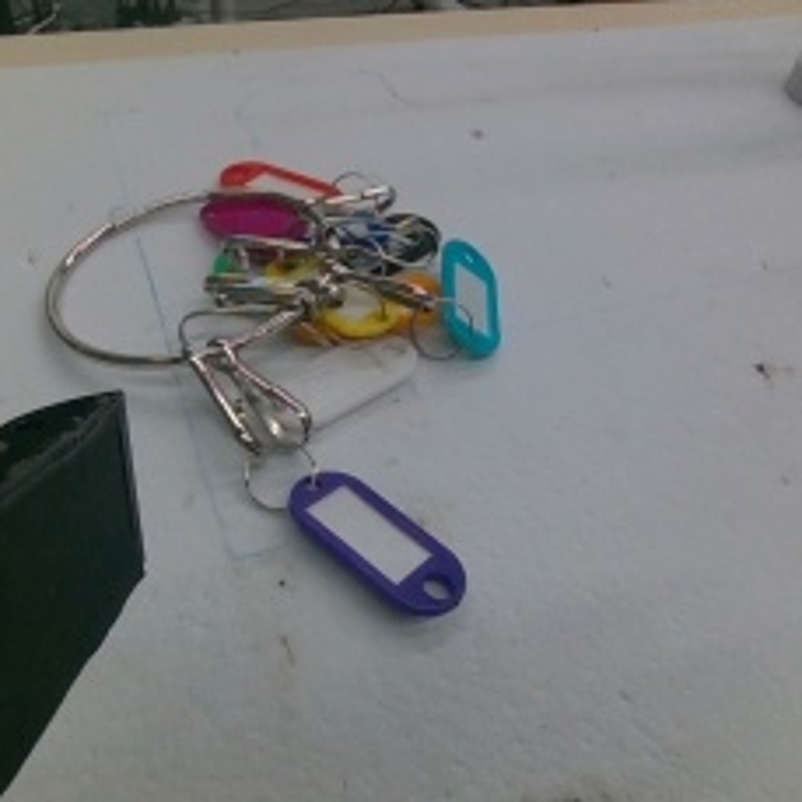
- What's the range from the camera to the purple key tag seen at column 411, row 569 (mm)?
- Approximately 176 millimeters
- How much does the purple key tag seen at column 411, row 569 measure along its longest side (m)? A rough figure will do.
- Approximately 0.05 meters
